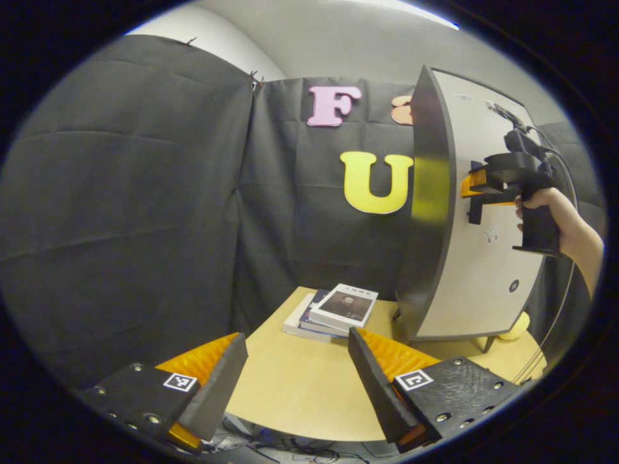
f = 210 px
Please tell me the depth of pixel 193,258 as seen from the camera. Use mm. 761
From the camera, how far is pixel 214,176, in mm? 835
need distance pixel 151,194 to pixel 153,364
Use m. 0.834
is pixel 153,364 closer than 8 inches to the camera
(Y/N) N
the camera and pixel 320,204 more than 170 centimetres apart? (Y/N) N
